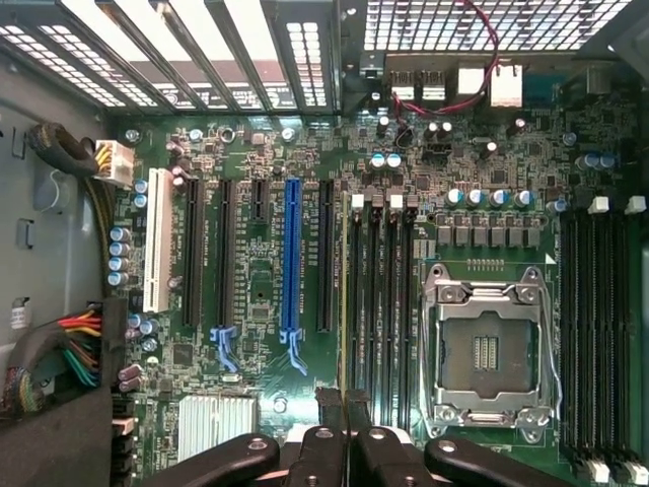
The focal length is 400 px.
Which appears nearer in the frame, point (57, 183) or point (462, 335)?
point (57, 183)

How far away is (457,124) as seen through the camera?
0.795ft

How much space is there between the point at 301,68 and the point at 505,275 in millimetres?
163

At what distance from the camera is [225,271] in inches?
9.35

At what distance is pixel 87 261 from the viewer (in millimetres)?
237

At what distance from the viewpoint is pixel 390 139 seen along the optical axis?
244 millimetres

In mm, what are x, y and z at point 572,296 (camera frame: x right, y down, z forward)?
(146, 28, 232)

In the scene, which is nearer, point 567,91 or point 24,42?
point 24,42

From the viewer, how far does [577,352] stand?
232 mm

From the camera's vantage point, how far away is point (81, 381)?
0.224 meters

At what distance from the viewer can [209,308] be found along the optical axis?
245 millimetres

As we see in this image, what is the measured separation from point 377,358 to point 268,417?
0.075 metres

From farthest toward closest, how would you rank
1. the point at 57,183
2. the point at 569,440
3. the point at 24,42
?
1. the point at 569,440
2. the point at 57,183
3. the point at 24,42

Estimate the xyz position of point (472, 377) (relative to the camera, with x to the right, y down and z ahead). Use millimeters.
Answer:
(87, 76, 233)

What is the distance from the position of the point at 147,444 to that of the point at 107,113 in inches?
8.18

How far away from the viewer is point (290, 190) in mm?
238

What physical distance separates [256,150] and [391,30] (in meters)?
0.104

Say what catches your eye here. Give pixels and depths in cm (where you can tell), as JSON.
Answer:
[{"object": "ram", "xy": [345, 294]}, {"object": "CPU socket", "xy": [487, 350], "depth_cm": 23.3}]
